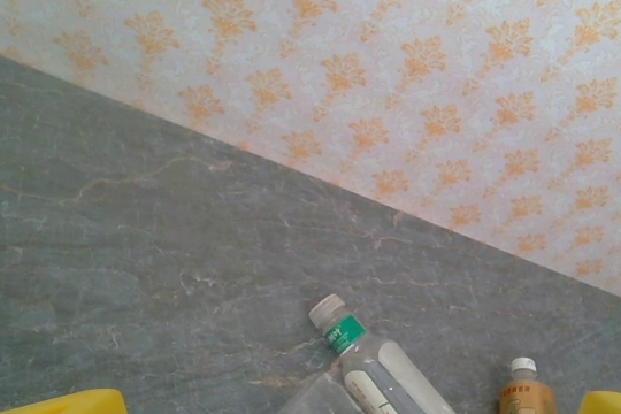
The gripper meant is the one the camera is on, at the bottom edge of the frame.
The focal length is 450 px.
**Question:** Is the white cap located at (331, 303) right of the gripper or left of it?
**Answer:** Easy: left.

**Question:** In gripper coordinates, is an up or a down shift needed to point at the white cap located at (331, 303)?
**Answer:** Move the gripper down.

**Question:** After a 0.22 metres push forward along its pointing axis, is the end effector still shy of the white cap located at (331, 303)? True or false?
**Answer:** True

